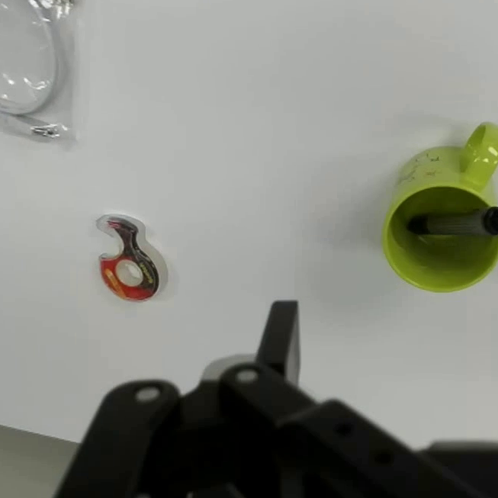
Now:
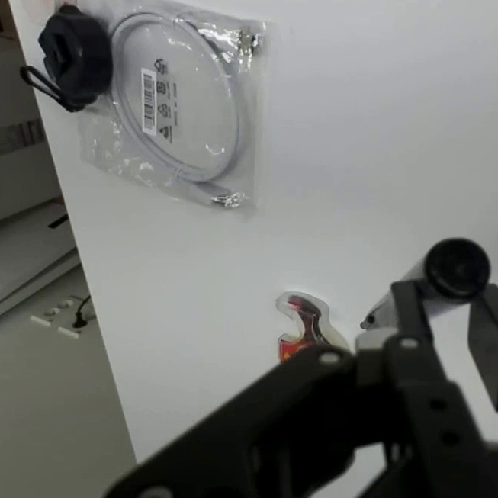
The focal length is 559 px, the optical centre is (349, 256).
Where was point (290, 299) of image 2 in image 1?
[109, 219]
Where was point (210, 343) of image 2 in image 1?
[28, 270]
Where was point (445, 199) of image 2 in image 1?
[234, 131]
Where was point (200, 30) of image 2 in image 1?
out of view
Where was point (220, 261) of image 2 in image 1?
[39, 190]
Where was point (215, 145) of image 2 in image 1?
[35, 79]
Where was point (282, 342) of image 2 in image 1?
[103, 259]
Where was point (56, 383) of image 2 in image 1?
out of view
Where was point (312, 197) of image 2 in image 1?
[126, 129]
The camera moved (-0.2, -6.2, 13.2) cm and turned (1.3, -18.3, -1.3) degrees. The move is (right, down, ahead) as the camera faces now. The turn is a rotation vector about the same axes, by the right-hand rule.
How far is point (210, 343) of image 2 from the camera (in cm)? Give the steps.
In image 1: (28, 270)
Lens distortion: small
Corrected for the turn = (28, 270) rotated by (-1.3, 18.3, 1.3) degrees = (234, 276)
Shift in y = 276 - 343 = -67 px
Pixels from centre = 276 - 256 = 20 px
Depth = (focal length * move down - pixels from centre * move ahead) / shift = (559 * (-6.2) - 20 * 13.2) / (-67) = (-3465.8 - 264) / (-67) = -3729.8 / (-67) = 55.7 cm
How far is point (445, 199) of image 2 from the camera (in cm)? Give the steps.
In image 1: (234, 131)
Lens distortion: small
Corrected for the turn = (234, 131) rotated by (-1.3, 18.3, 1.3) degrees = (417, 145)
Shift in y = 145 - 199 = -54 px
Pixels from centre = 145 - 256 = -111 px
Depth = (focal length * move down - pixels from centre * move ahead) / shift = (559 * (-6.2) - (-111) * 13.2) / (-54) = (-3465.8 - (-1465.2)) / (-54) = -2000.6 / (-54) = 37.0 cm
